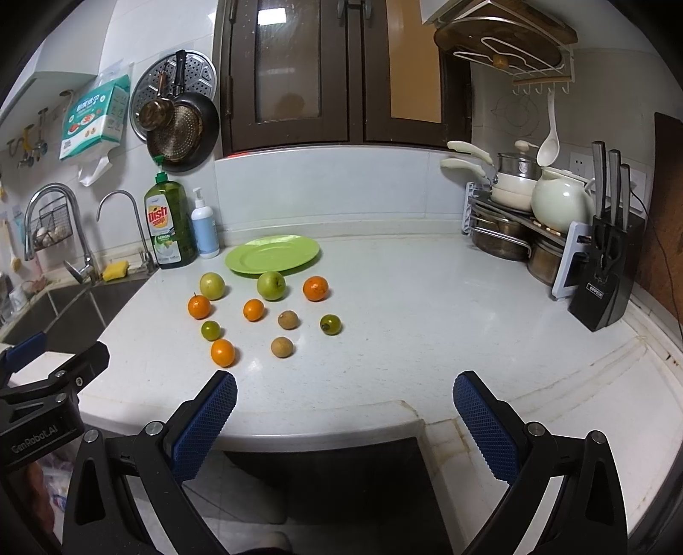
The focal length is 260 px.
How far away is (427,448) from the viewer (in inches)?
8.43

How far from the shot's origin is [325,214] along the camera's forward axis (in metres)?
0.70

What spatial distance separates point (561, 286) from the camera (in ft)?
1.27

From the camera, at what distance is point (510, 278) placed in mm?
501

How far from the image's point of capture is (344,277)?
1.670 ft

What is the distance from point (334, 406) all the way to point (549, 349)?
32.8 cm

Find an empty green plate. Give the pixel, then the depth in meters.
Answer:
(273,255), 0.603 meters

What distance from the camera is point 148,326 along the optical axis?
0.37 m

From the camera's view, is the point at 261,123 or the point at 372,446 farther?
the point at 261,123

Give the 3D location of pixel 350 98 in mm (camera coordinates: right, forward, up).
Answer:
(16, 589, 547)

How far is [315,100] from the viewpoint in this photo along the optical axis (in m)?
0.59

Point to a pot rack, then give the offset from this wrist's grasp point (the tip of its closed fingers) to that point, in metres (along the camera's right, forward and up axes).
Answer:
(562, 267), offset (0.415, 0.246, 0.086)

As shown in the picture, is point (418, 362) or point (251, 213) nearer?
point (418, 362)

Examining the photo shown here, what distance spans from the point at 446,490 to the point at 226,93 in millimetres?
904

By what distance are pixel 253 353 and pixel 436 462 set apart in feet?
0.84

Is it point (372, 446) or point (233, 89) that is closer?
point (372, 446)

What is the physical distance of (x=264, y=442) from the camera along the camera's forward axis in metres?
0.23

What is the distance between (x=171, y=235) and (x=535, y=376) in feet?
2.53

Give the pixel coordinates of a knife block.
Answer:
(605, 273)

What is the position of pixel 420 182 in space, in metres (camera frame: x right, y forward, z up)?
(0.214, 0.676, 0.317)
